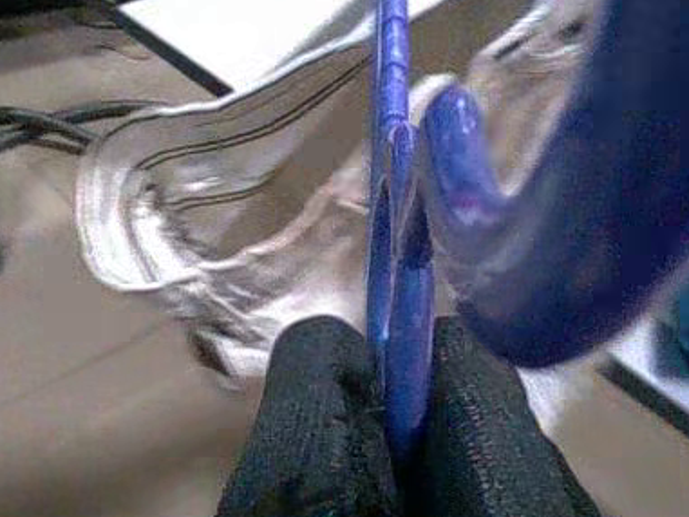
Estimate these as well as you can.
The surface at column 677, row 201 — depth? Approx. 5.2 centimetres
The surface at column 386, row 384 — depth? Approx. 7.4 centimetres
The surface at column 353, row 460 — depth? Approx. 6.1 centimetres
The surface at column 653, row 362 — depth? Approx. 36.6 centimetres
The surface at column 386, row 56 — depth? Approx. 12.0 centimetres
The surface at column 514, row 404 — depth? Approx. 7.0 centimetres
